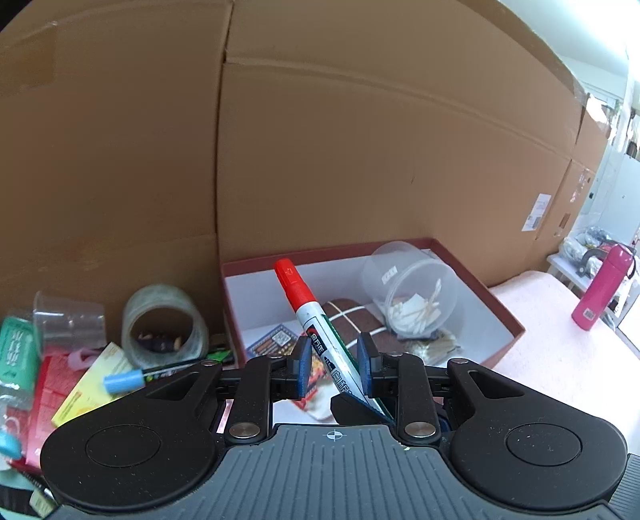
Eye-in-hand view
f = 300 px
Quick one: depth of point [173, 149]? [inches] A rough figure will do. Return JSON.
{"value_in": 8}
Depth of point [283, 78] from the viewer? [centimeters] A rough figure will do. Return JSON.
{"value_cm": 20}
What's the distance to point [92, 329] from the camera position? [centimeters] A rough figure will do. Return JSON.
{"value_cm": 21}
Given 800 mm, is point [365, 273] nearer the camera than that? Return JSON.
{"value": true}
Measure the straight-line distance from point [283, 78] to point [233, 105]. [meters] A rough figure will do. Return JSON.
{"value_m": 0.05}
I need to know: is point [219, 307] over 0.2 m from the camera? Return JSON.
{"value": true}
